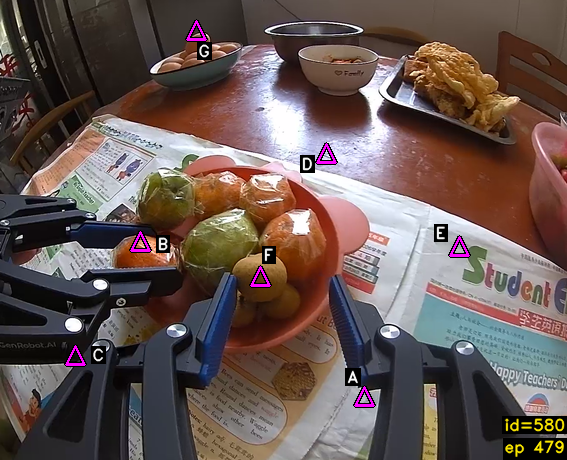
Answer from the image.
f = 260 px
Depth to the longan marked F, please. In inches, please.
5.2

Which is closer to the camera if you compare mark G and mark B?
mark B

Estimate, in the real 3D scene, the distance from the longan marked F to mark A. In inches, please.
3.6

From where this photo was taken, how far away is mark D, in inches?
10.0

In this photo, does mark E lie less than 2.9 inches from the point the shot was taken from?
No

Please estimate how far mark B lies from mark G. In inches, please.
40.3

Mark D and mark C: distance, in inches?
10.0

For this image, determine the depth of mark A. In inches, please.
4.8

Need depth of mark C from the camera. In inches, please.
2.6

